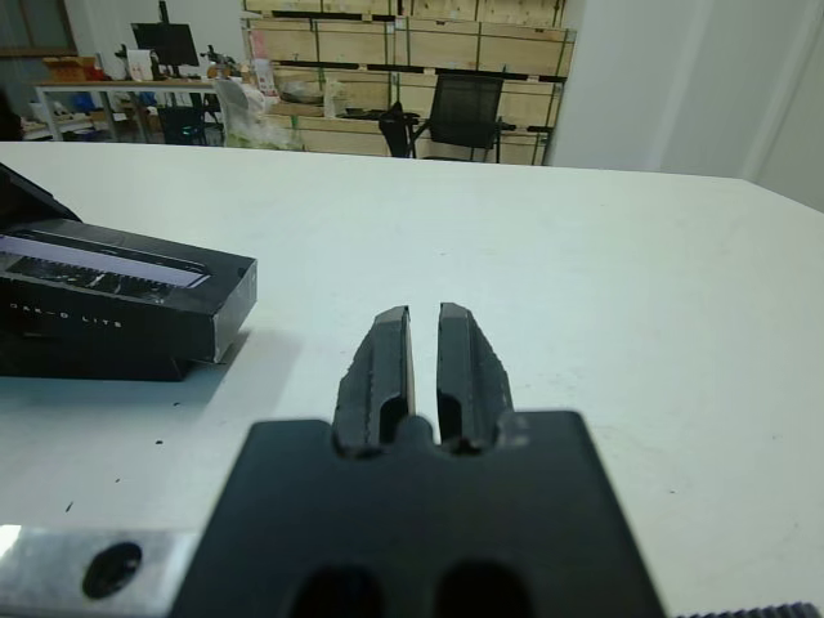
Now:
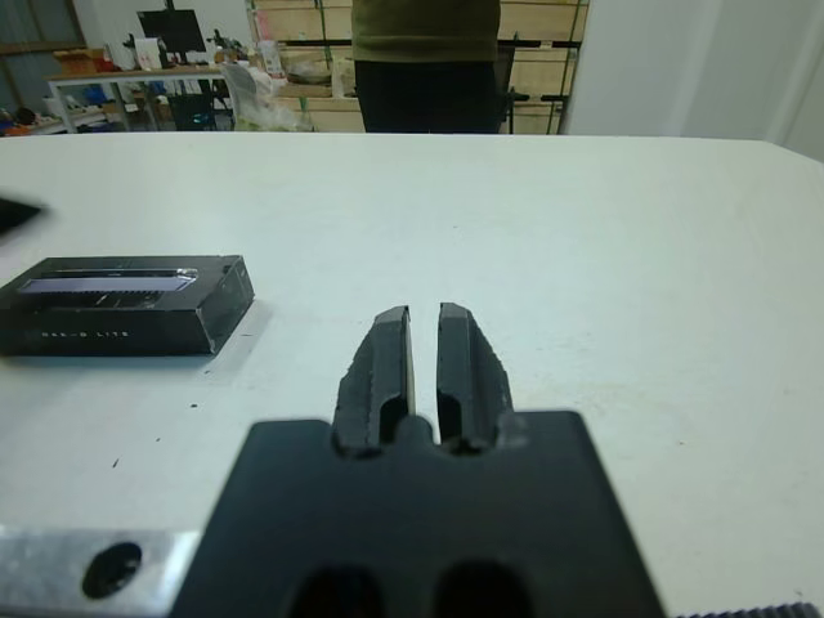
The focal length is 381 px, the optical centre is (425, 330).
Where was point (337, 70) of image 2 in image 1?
[330, 91]
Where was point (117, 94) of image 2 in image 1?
[106, 103]
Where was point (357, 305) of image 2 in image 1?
[345, 334]
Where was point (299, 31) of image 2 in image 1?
[293, 52]
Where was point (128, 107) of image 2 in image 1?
[116, 116]
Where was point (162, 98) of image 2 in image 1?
[152, 109]
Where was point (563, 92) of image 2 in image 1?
[548, 123]
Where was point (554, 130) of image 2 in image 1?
[538, 160]
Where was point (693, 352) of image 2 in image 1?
[680, 392]
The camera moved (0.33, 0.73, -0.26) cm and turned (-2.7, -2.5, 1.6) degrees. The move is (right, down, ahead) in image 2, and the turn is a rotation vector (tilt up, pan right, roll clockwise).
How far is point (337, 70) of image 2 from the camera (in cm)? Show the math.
Same point in image 1: (330, 91)
Lens distortion: small
Corrected for the turn = (330, 91) rotated by (2.7, 2.5, -1.6) degrees = (338, 71)
Shift in x = 338 - 337 = 1 px, too small to triangulate
Depth ≈ 252.3 cm
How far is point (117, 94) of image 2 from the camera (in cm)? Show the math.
Same point in image 1: (106, 103)
Lens distortion: small
Corrected for the turn = (106, 103) rotated by (2.7, 2.5, -1.6) degrees = (118, 95)
Shift in x = 118 - 117 = 1 px, too small to triangulate
Depth ≈ 331.1 cm
